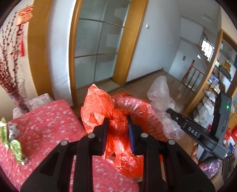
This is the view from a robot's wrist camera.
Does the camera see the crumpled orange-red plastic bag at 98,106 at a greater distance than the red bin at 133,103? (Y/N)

N.

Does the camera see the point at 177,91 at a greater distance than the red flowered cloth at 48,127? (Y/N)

Y.

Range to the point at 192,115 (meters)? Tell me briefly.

The distance between the lens and the point at 192,115 is 1.398 meters.

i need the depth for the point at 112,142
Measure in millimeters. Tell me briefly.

The distance from the camera to the point at 112,142 is 106 millimeters.

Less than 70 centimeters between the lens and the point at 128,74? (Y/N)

N.

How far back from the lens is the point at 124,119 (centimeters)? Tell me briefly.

The distance from the camera to the point at 124,119 is 10.6 centimeters.

